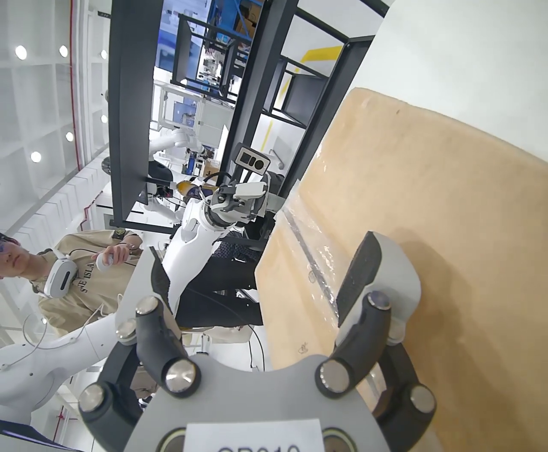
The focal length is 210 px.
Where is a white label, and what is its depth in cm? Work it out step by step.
Position in the image: (284, 435)
Opposite edges: (185, 435), (322, 435)
Span in pixels = 322 − 185 = 137 px
Physical span ≈ 3.3 cm
Distance = focal length × physical span / span in pixels = 210 × 3.3 / 137 = 5.1 cm
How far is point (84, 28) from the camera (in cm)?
342.8
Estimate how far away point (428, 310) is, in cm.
9.4
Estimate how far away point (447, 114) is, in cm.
22.5
